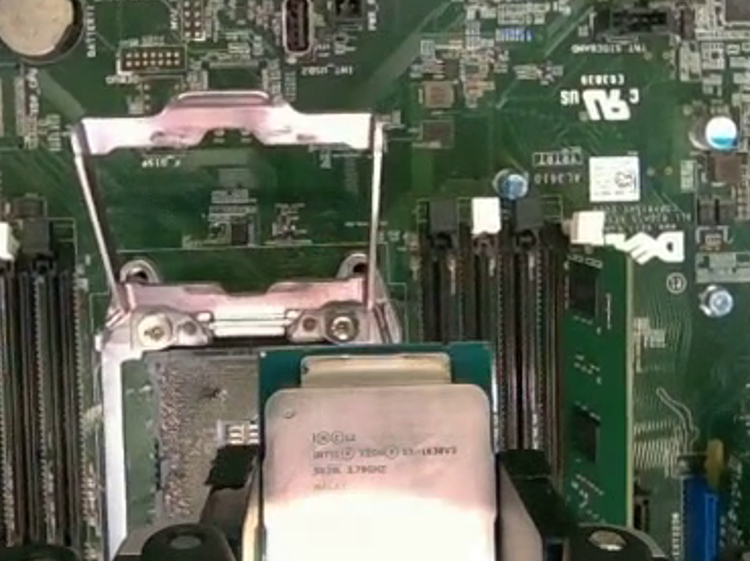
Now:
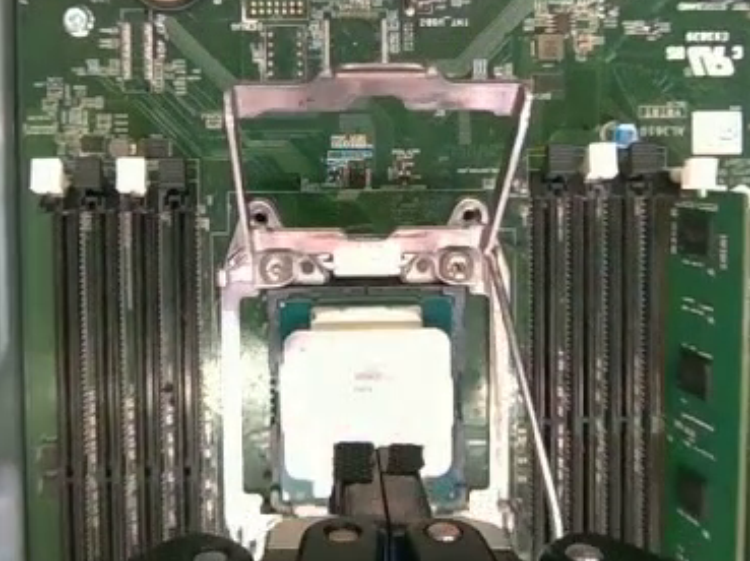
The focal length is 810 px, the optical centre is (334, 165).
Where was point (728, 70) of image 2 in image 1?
[625, 113]
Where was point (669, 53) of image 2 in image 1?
[563, 98]
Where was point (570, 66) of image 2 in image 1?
[459, 113]
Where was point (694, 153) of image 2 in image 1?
[590, 201]
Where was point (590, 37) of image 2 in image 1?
[480, 83]
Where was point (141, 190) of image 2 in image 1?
[6, 255]
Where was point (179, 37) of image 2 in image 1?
[52, 91]
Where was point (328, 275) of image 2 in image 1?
[210, 335]
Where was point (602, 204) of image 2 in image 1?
[496, 256]
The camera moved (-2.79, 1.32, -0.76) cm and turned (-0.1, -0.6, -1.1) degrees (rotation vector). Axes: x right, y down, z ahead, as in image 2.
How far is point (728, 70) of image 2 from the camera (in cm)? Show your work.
Match in image 1: (625, 113)
Lens distortion: small
Corrected for the turn = (625, 113) rotated by (0.1, 0.6, 1.1) degrees = (636, 117)
Shift in x = 636 − 728 = -92 px
Pixels from centre = 636 − 334 = 302 px
Depth = (focal length × move right − pixels from centre × move ahead) / shift = (810 × (-2.79) − 302 × (-0.76)) / (-92) = (-2259.9 − (-229.52)) / (-92) = -2030.38 / (-92) = 22.1 cm
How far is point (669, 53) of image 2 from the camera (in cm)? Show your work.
Match in image 1: (563, 98)
Lens distortion: small
Corrected for the turn = (563, 98) rotated by (0.1, 0.6, 1.1) degrees = (573, 101)
Shift in x = 573 − 669 = -96 px
Pixels from centre = 573 − 334 = 239 px
Depth = (focal length × move right − pixels from centre × move ahead) / shift = (810 × (-2.79) − 239 × (-0.76)) / (-96) = (-2259.9 − (-181.64)) / (-96) = -2078.26 / (-96) = 21.6 cm
